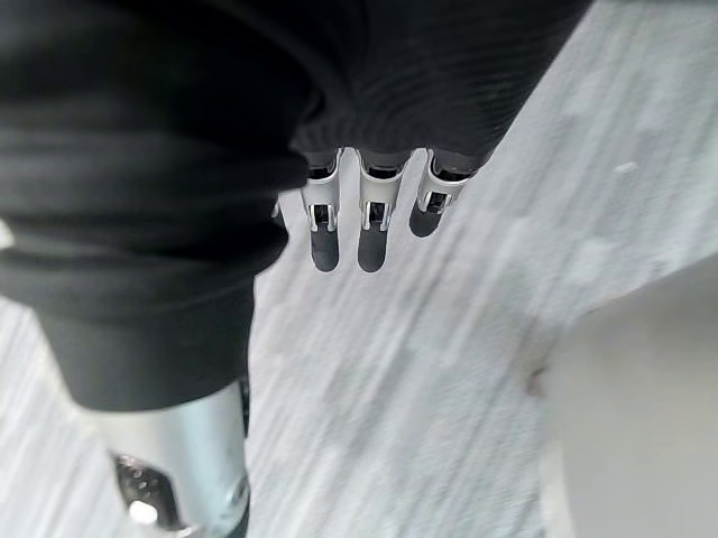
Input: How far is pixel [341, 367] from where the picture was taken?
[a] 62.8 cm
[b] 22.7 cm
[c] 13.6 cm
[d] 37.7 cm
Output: [a] 62.8 cm
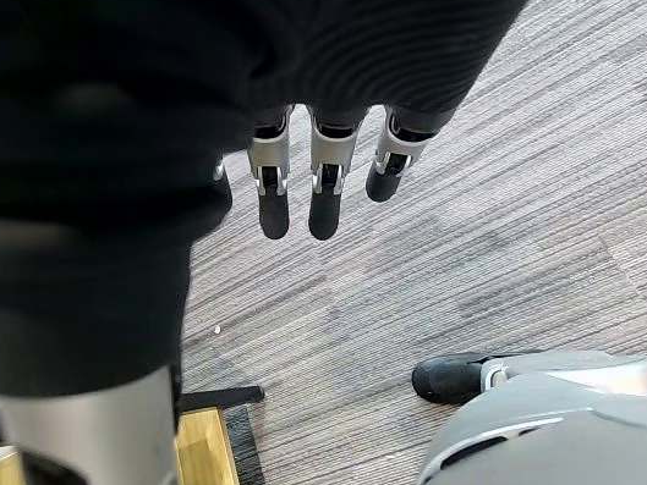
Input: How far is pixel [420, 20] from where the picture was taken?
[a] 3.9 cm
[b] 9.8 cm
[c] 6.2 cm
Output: [c] 6.2 cm
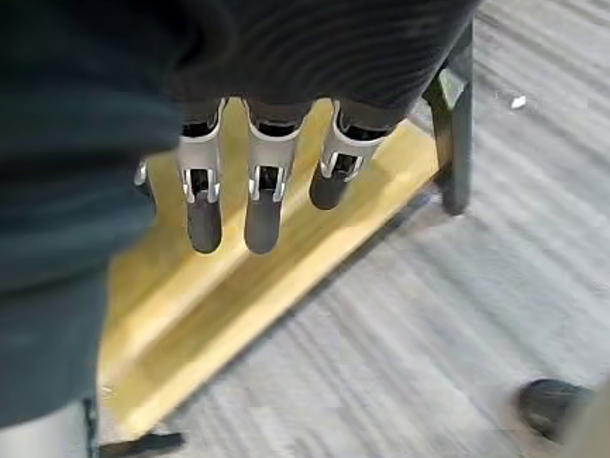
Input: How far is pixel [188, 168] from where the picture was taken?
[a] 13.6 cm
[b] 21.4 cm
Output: [a] 13.6 cm
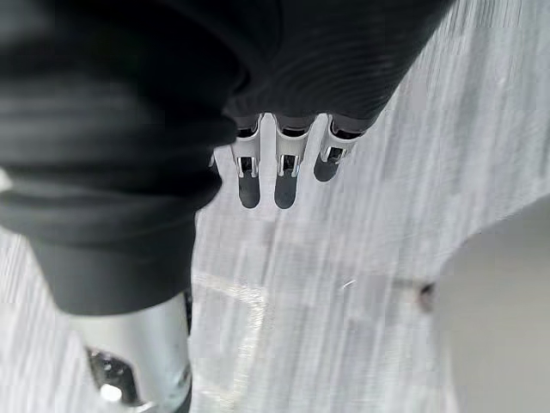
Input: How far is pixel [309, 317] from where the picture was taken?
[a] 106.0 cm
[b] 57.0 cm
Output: [b] 57.0 cm
